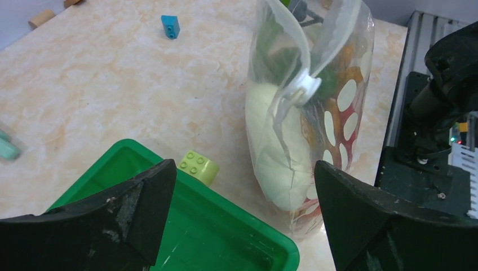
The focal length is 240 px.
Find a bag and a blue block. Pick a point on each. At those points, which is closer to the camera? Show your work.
Bag: pixel (299, 117), depth: about 18.2 cm
Blue block: pixel (169, 20), depth: about 47.5 cm
Comparison: 18.2 < 47.5
Closer to the camera: bag
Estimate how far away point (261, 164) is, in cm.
20.6
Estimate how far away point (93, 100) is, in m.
0.408
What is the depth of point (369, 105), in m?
0.410
